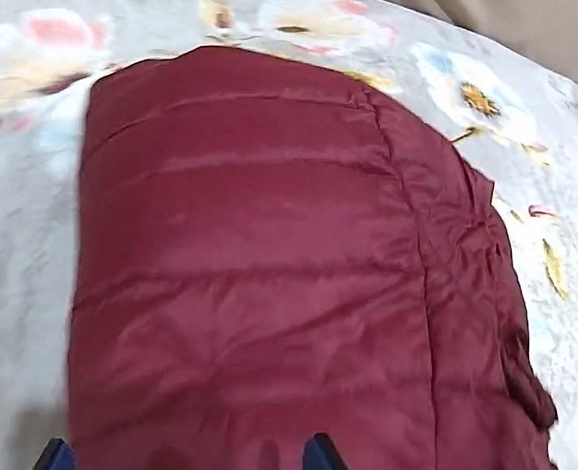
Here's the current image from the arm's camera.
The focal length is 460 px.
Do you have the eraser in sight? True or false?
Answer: False.
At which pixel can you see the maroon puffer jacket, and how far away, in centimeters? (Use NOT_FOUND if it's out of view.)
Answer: <284, 321>, 17.3 cm
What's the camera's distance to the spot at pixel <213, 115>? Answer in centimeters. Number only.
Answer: 23.0
